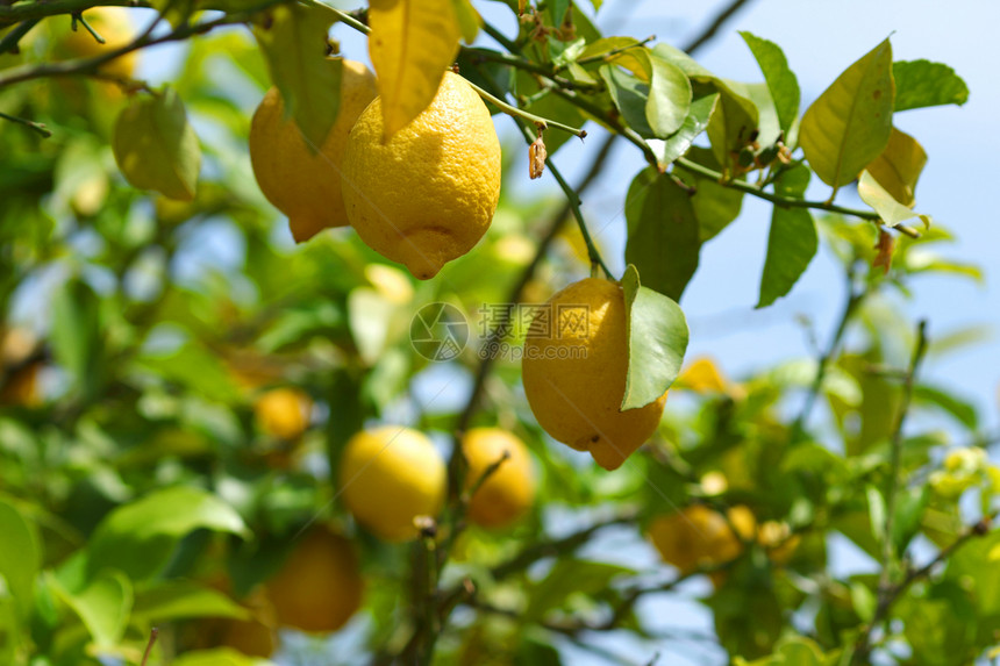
The fruit stem near (784, 199) is approximately 3 millimeters in width.
Side to side, the width of the yellow-green leaf near (850, 119) is about 35 millimeters.
Along its longest axis, the green leaf near (157, 529) measures 91 millimeters.
The z-distance from the camera to the yellow-green leaf near (850, 119) is 620 millimeters.
Of the green leaf near (157, 529) and the lemon near (423, 179), the more distant from the viewpoint is the green leaf.
